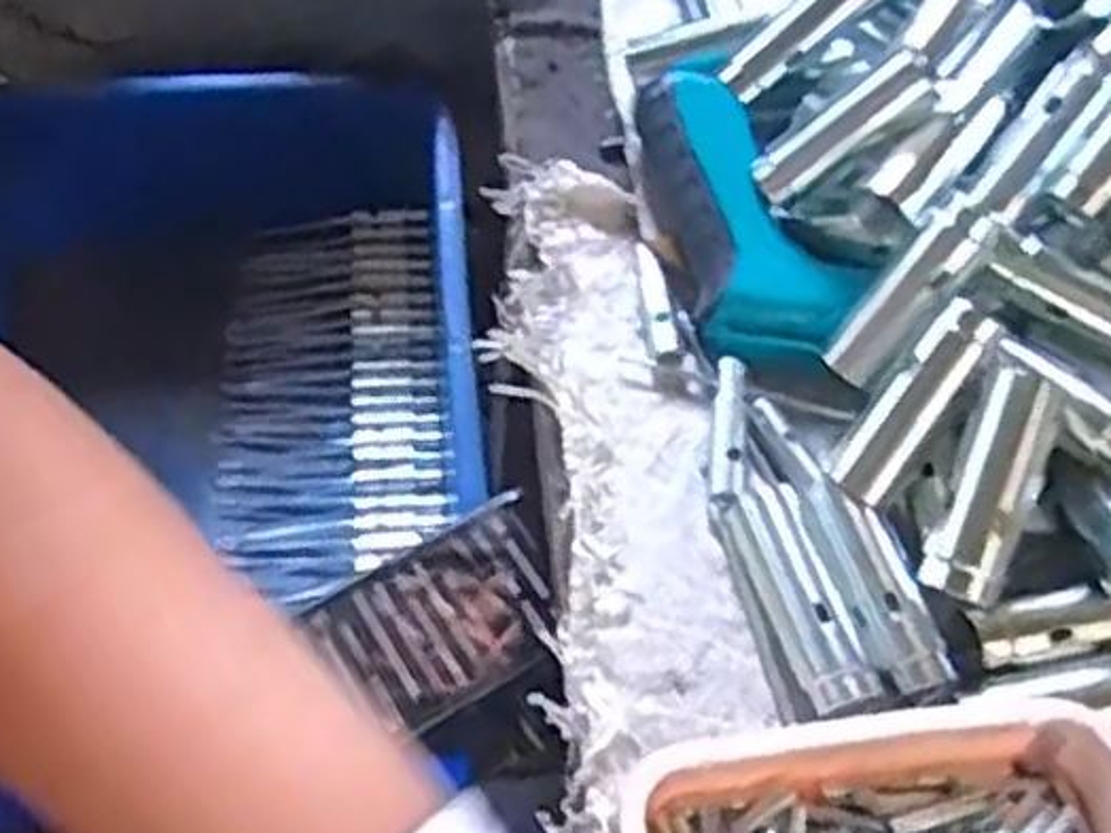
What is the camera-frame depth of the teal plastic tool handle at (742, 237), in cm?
50.3
